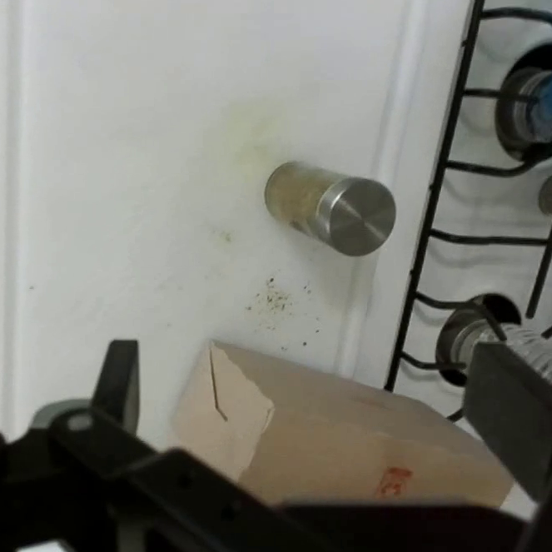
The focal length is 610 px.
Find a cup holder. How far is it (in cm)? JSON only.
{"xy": [355, 424], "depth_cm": 37.1}
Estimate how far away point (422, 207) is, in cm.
51.4
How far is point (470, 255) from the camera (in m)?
0.566
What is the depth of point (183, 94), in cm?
38.4
